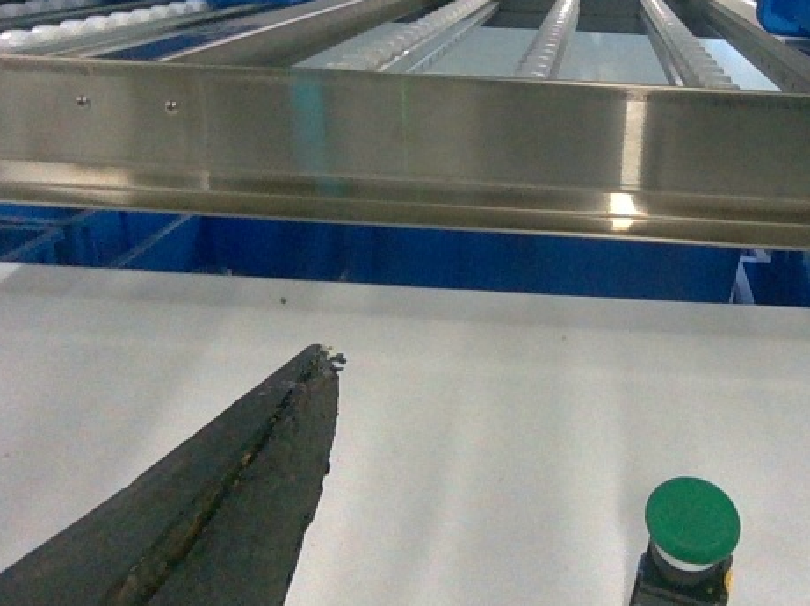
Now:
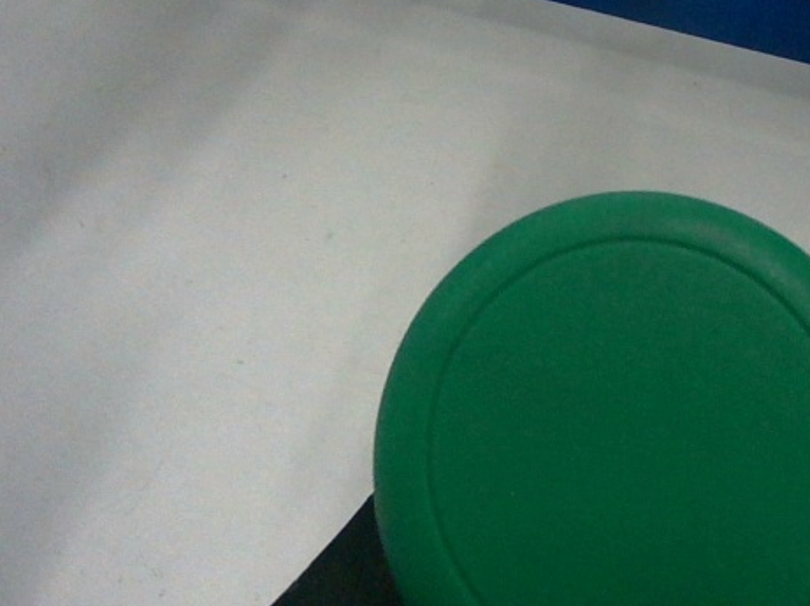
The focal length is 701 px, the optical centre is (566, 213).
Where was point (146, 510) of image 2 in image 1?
out of view
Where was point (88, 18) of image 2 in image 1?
[0, 386]
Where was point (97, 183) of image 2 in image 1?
[4, 554]
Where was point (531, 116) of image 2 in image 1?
[425, 398]
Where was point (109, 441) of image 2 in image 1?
out of view
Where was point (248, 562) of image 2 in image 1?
out of view
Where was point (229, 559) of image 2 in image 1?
out of view
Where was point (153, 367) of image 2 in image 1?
out of view
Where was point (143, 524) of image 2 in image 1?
out of view
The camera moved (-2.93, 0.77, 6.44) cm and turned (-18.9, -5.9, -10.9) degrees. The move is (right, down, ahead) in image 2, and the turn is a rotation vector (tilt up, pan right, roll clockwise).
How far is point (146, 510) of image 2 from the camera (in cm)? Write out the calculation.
In image 1: out of view, so can't triangulate
Estimated depth ~ 24.4 cm
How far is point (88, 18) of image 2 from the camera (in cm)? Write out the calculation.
In image 1: (0, 386)
Lens distortion: too large to triangulate
Estimated depth ~ 40.2 cm
